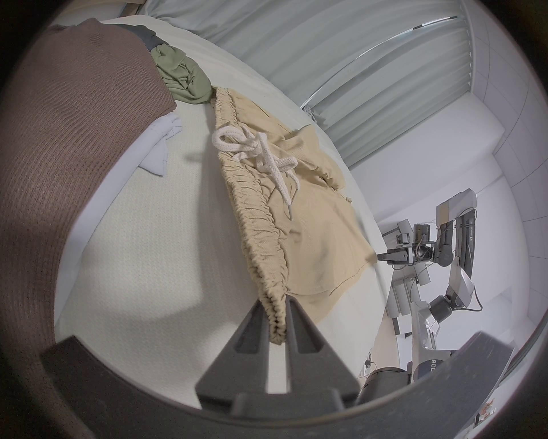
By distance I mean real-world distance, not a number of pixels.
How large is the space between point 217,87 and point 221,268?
0.25 meters

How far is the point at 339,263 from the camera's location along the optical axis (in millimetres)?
213

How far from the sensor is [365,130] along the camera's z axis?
4.679 feet

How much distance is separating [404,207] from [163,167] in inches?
106.80

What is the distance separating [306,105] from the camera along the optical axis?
3.693 ft

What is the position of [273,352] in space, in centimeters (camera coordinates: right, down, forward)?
(0.0, 10.6, 9.3)

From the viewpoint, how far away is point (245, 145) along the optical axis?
0.12 m

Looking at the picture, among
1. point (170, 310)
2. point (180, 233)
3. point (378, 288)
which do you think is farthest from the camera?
point (378, 288)

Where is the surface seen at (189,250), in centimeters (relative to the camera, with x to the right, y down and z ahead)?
(-5.7, 2.1, 9.2)

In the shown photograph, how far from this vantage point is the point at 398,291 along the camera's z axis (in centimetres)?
167.7

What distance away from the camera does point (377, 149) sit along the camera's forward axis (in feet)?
5.76

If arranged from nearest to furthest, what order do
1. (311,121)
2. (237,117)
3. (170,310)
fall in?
(170,310), (237,117), (311,121)

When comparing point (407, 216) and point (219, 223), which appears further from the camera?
point (407, 216)

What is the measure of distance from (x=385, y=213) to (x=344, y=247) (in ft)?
7.37

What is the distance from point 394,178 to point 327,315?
2.29 m

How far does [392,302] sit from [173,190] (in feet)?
9.20

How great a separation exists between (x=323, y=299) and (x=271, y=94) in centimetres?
76.2

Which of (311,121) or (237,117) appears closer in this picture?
(237,117)

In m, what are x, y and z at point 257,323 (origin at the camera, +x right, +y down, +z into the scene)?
(-0.008, 0.051, 0.064)

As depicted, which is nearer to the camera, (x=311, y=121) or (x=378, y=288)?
(x=378, y=288)

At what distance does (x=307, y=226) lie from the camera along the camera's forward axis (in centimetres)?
18.0

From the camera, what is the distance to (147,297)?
0.06 m

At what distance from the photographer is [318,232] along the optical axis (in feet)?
0.65
